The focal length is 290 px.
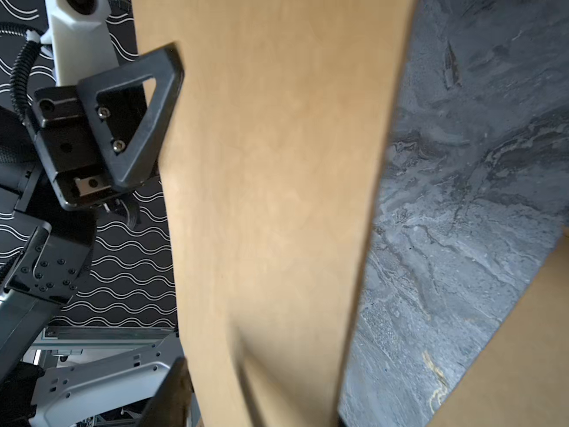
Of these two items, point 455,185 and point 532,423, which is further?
point 455,185

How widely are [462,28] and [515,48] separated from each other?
6.3 centimetres

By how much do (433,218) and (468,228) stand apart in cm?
3.3

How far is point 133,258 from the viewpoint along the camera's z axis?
0.633 metres

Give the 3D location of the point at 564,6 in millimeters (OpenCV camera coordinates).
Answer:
(218, -153, 266)

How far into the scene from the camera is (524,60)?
28.2cm

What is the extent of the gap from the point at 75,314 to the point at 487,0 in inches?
33.83

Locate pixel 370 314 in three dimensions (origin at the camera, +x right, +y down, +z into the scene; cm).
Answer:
(9.6, 10.9, 36.2)

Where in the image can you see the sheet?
(278,178)

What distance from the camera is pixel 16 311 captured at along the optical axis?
0.780 feet

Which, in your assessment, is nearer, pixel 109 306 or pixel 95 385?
pixel 95 385

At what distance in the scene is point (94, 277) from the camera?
60.9cm

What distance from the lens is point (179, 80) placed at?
0.430 feet

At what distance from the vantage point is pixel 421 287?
320 millimetres

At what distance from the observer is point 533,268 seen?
25.6cm

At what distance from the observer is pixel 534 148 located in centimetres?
26.7

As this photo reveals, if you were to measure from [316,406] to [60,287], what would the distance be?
27.6 centimetres

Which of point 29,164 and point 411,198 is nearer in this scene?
point 29,164
